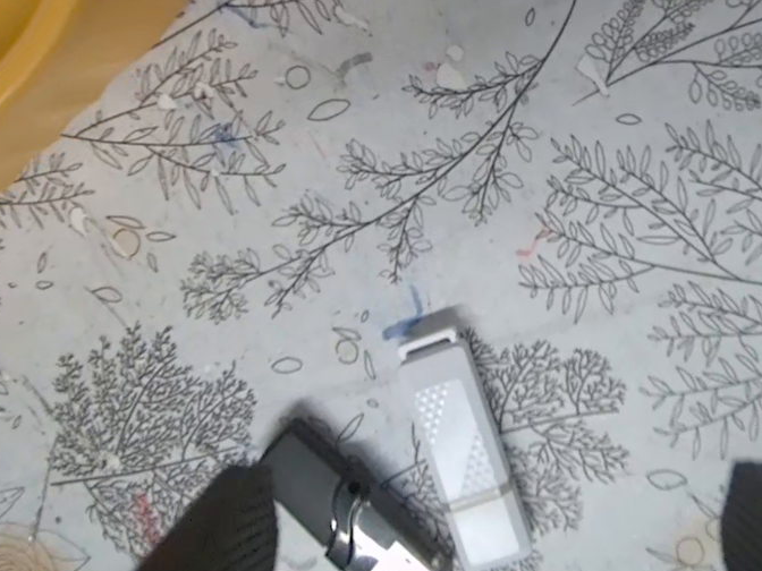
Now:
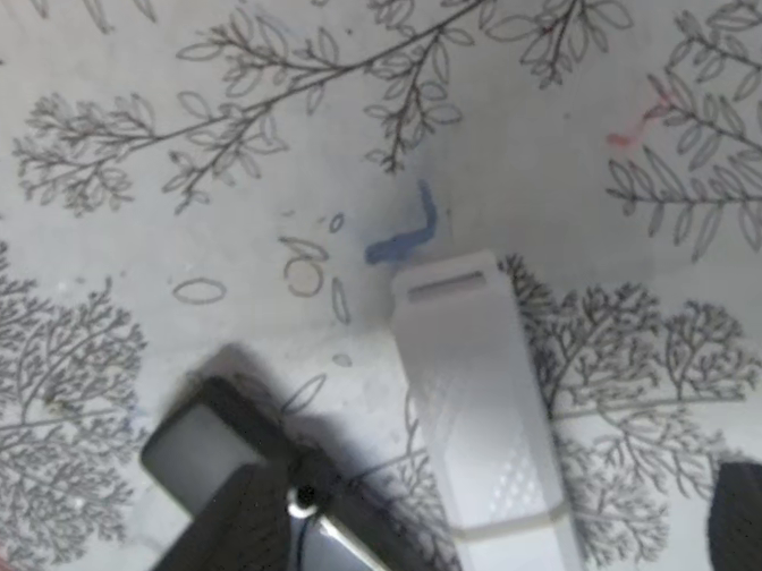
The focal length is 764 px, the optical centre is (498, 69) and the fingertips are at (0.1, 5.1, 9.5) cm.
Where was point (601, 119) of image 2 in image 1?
[511, 241]
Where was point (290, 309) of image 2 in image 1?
[340, 373]
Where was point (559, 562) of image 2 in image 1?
[509, 524]
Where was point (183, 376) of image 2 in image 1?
[276, 421]
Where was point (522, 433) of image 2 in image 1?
[478, 437]
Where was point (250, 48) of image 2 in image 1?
[311, 216]
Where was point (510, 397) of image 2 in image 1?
[468, 414]
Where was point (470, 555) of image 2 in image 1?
[458, 533]
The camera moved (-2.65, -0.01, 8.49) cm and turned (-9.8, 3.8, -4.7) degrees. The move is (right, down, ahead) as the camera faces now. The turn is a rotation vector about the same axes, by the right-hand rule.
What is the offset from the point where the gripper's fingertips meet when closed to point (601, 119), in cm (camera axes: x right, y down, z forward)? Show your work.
Match in image 1: (511, 241)
Lens distortion: small
Corrected for the turn = (511, 241) rotated by (9.8, -3.8, 4.7) degrees = (452, 106)
Parallax in x = 452 - 601 = -149 px
Pixels from centre = 452 - 498 = -46 px
Depth = (focal length · move right - pixels from centre · move ahead) / parallax = (764 · (-2.65) - (-46) · 8.49) / (-149) = (-2024.6 - (-390.54)) / (-149) = -1634.06 / (-149) = 11.0 cm
Right of the camera = (x - centre x) · depth / focal length = (601 - 498) · 11.0 / 764 = 1.5 cm
Down from the camera = (y - centre y) · depth / focal length = (119 - 69) · 11.0 / 764 = 0.7 cm
From the fingertips = (right, down, depth) - fingertips = (1.5, 0.7, 11.0) - (0.1, 5.1, 9.5) = (1.4, -4.4, 1.5) cm
Is that point where the fingertips would close? no
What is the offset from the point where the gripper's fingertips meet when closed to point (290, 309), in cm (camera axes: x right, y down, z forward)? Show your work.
Match in image 1: (340, 373)
Lens distortion: small, but non-square pixels can throw off triangulation
Depth by eye ≈ 11.8 cm
Right of the camera ≈ -3.2 cm
Down from the camera ≈ 3.5 cm
From the fingertips = (right, down, depth) - fingertips = (-3.2, 3.5, 11.8) - (0.1, 5.1, 9.5) = (-3.3, -1.6, 2.3) cm
Is that point where the fingertips would close? no
